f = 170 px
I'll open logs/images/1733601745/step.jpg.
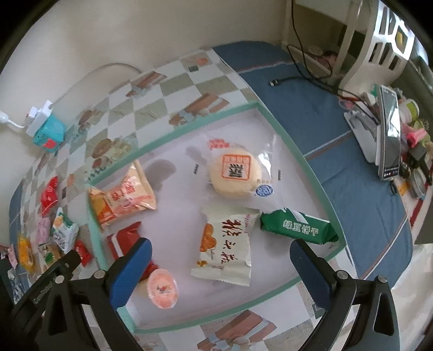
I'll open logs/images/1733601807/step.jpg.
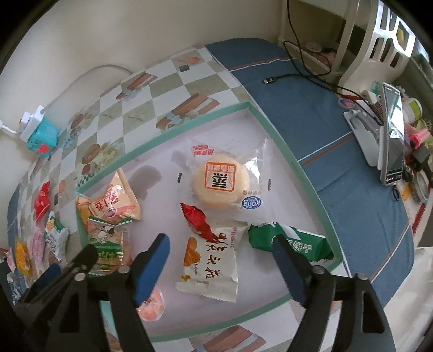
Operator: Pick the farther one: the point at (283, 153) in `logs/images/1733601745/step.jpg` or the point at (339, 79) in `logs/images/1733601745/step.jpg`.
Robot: the point at (339, 79) in `logs/images/1733601745/step.jpg`
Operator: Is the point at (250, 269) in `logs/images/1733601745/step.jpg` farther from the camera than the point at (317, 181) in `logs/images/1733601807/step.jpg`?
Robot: no
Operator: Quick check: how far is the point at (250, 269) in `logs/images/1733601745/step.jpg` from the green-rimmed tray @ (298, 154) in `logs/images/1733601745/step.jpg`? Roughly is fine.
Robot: 15 centimetres
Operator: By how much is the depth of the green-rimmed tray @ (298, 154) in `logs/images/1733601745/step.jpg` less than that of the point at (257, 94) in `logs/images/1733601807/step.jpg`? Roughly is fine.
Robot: 5 centimetres
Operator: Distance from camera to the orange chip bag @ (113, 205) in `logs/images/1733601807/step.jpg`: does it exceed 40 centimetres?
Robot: no
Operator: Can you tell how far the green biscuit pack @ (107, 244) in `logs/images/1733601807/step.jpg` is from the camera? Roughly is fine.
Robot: 14 centimetres
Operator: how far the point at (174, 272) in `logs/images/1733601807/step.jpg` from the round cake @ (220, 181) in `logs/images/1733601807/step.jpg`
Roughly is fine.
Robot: 12 centimetres
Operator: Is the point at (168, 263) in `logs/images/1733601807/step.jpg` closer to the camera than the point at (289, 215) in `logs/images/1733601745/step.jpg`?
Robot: no
